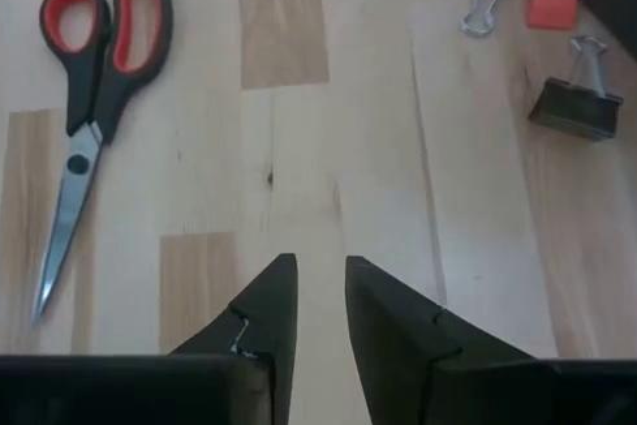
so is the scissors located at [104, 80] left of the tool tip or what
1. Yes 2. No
1
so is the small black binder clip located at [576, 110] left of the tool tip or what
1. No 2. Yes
1
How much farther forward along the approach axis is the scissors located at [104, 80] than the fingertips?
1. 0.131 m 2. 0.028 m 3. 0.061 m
1
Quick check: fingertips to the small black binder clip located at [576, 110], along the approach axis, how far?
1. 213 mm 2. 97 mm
2
